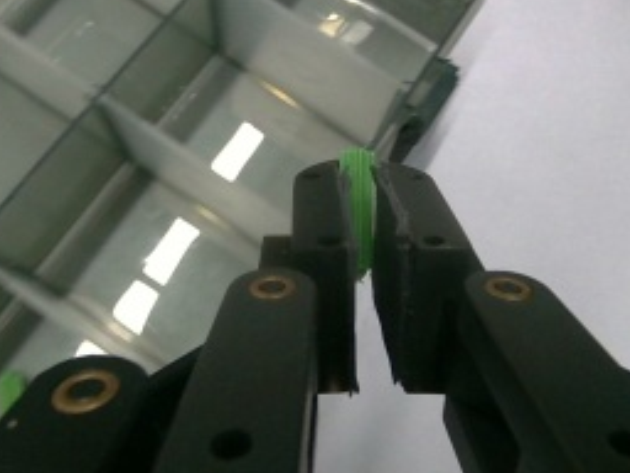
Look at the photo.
Which is closer: the surface at (207, 99), the surface at (217, 360)?

surface at (217, 360)

What's the camera-distance offset of the surface at (478, 218) beyond the surface at (313, 341), in m? Digits only.

0.111

the depth at the surface at (436, 375), in m? Digits only.

0.089

Tell me the distance from the viewpoint to the surface at (358, 112). Report lengths in m. Digits only.

0.166

From the camera, how far is the surface at (412, 247), in m? Digits only.

0.084

